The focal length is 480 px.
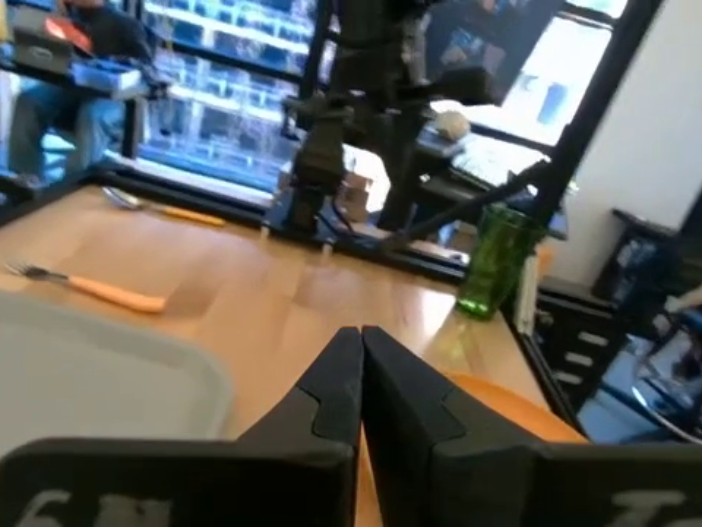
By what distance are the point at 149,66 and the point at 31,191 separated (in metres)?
1.981

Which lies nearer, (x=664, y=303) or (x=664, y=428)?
(x=664, y=303)

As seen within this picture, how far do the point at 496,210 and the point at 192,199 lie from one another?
0.504 m

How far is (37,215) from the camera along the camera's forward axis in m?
0.635

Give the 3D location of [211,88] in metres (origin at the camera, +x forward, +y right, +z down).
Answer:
(3.367, -1.016, -1.269)

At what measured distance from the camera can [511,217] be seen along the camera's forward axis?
0.738 metres

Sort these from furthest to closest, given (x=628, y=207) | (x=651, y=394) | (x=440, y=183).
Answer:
1. (x=628, y=207)
2. (x=651, y=394)
3. (x=440, y=183)

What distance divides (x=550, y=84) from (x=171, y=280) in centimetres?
326.2

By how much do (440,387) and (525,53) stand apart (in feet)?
5.132

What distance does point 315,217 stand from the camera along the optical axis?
0.813 m

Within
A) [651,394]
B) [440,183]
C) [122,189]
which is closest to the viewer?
[122,189]

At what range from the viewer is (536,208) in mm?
795

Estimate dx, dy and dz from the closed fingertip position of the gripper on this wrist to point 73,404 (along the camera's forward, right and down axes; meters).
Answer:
(0.259, -0.229, 0.096)

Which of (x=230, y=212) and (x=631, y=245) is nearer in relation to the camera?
(x=230, y=212)

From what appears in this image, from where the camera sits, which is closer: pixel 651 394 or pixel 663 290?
pixel 663 290

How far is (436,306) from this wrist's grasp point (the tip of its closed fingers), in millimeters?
658

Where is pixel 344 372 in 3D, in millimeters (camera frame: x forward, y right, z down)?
(80, -1, 18)

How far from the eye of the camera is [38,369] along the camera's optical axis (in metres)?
0.389

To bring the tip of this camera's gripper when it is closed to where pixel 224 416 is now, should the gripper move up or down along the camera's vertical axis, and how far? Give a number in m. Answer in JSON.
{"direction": "down", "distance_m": 0.108}

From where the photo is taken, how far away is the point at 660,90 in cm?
300.0

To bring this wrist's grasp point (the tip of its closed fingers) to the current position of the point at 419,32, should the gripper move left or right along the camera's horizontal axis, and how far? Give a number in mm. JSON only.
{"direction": "right", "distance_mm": 63}

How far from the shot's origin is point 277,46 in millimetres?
3303

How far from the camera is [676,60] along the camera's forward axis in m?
2.940

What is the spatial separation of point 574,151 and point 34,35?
201.4 centimetres

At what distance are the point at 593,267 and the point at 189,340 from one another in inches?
138.87

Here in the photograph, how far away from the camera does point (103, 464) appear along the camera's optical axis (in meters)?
0.034

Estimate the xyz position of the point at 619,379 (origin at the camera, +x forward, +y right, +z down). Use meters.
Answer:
(2.551, 1.383, 0.603)
